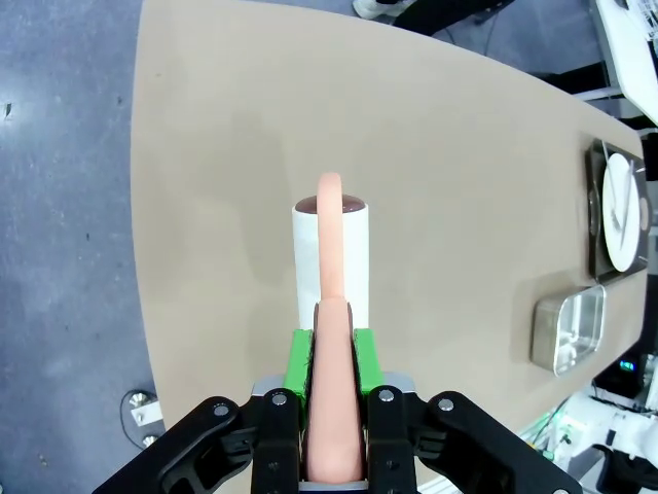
A straight line from point (567, 467) to the brown desk at (227, 154) would be 1.398 metres long.
Point (262, 127) and point (264, 402) differ in depth, and the closer of them is point (264, 402).
In this image, the depth of the brown desk at (227, 154) is roughly 0.314 metres.
The estimated depth of point (179, 31) from the camera is 0.284 metres.
The range from the camera to point (445, 304) is 0.430 metres.
The depth of point (581, 41) is 2.088 metres.
Relative to the camera, point (536, 27) sits at a depth of 1.804 metres.
Point (567, 467) has a depth from the camera of 0.955 metres.
